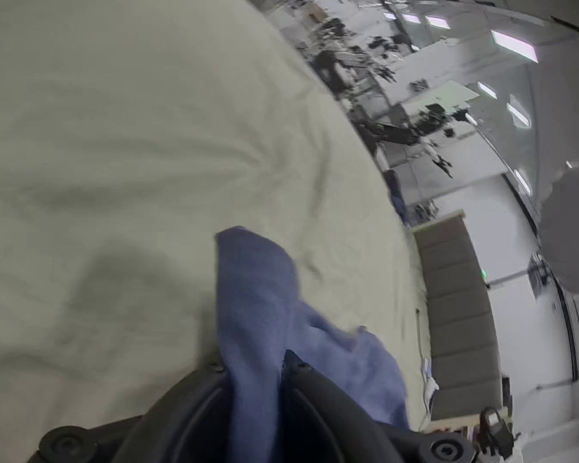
- If you measured straight from the point at (x=396, y=127) to the point at (x=155, y=134) with a ruler, what would you get?
- roughly 3.009 m
- Roughly how much farther back than the point at (x=141, y=114) is the point at (x=396, y=127)?
- roughly 2.420 m
- What's the distance to the point at (x=442, y=419) from the camera position?
- roughly 0.759 m
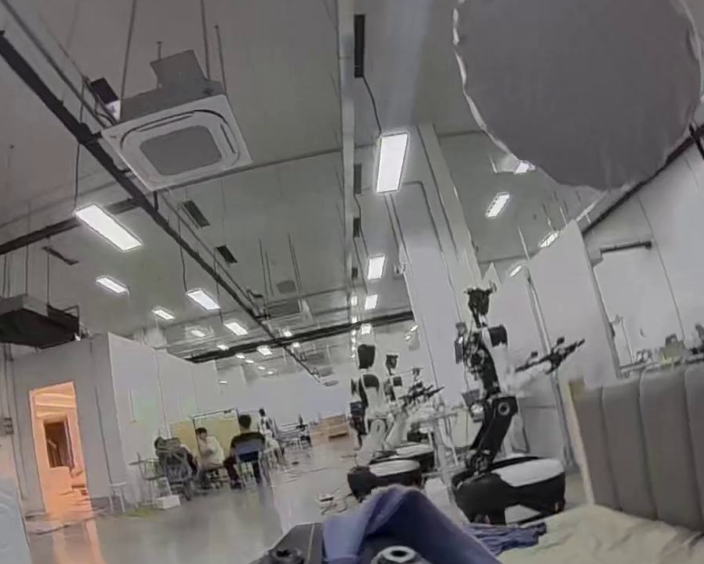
- If you measured straight from the point at (x=236, y=474) to the point at (x=690, y=85) with a ruler, what would you get?
- roughly 7.033 m
- Roughly how much farther back than the point at (x=690, y=85) is the point at (x=288, y=418)?
- roughly 6.808 m
- What's the distance to the point at (x=209, y=15) from the camera position?
- roughly 4.419 m
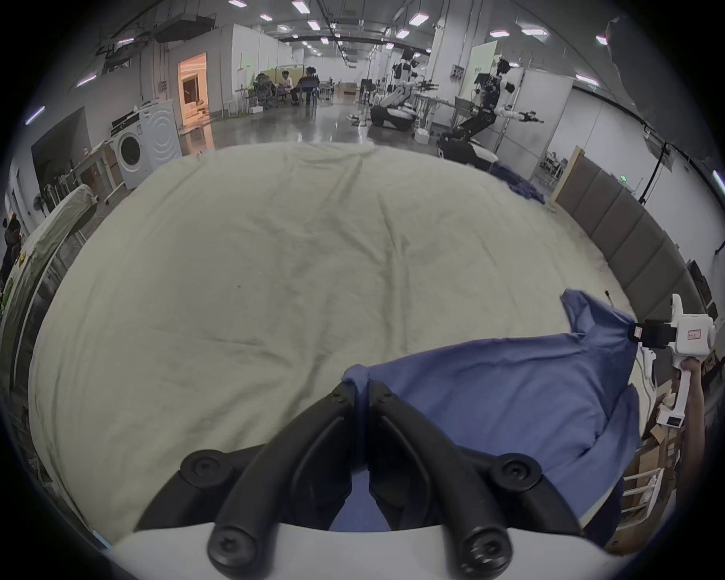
- If you measured straight from the point at (x=276, y=229) to the point at (x=340, y=241) with a ruler, what would you get?
- roughly 0.109 m
- Roughly how much farther back than the point at (x=354, y=358) is the point at (x=276, y=229)?
- roughly 0.106 m
- What's the distance to the point at (x=294, y=223) from the camera position?
- roughly 0.330 m
